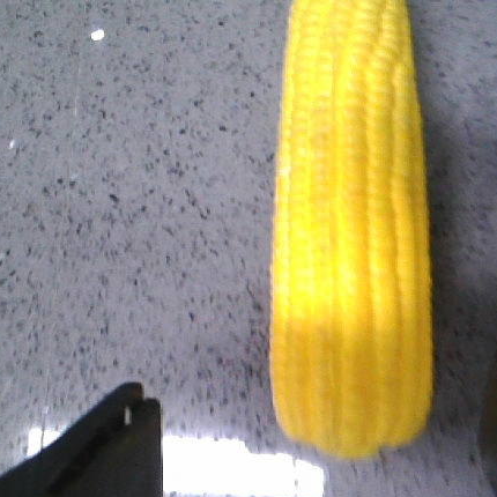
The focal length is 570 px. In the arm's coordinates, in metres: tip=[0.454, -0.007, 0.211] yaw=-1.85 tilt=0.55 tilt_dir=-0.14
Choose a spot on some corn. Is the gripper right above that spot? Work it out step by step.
Corn: at (350, 343)
Where the gripper would land: (334, 406)
Offset right in the image ≈ 0.005 m
Offset up in the image ≈ 0.017 m
Image right, in the arm's axes = (cos(yaw), sin(yaw)) = (cos(-1.85), sin(-1.85)) = (-0.276, -0.961)
Image up, in the arm's axes = (-sin(yaw), cos(yaw)) = (0.961, -0.276)
Move = offset right × image right + offset up × image up = 0.005 × (-0.276, -0.961) + 0.017 × (0.961, -0.276) = (0.015, -0.009) m
Goal = tip + move = (0.454, -0.007) + (0.015, -0.009) = (0.469, -0.016) m
Distance to move = √(0.015² + (-0.009)²) = 0.017 m
Lined up (within 0.02 m)? 0.017 < 0.02, so yes
